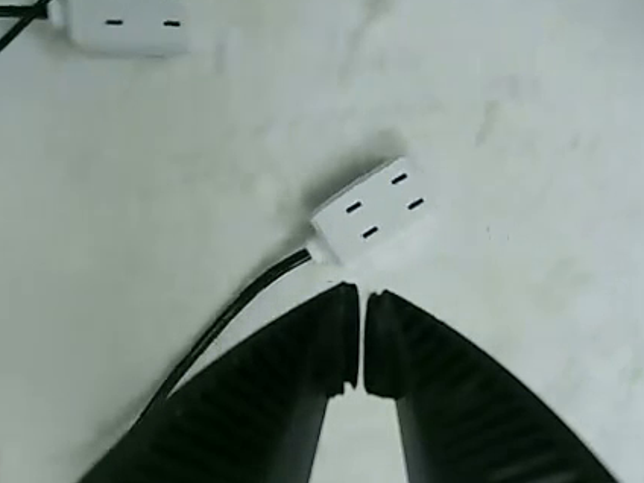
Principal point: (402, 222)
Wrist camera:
How is the white outlet socket positioned relative to the camera? Give its x, y, z in millimeters, where the axes are x right, y up, z backward. [-10, 2, -284]
